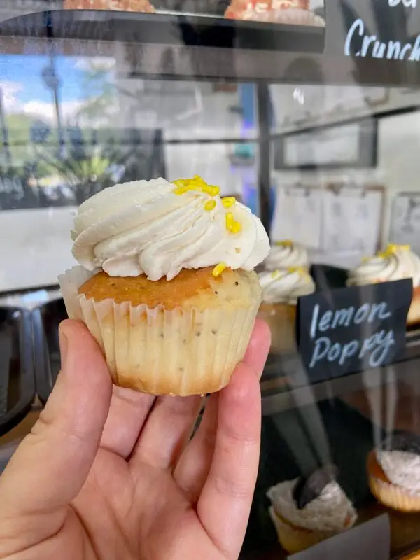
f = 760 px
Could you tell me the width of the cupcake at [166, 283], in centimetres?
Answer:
Probably around 7.0 centimeters.
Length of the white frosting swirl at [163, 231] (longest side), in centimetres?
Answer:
Approximately 6.6 centimeters.
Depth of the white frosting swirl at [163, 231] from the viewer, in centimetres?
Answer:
Maybe 26.0 centimeters.
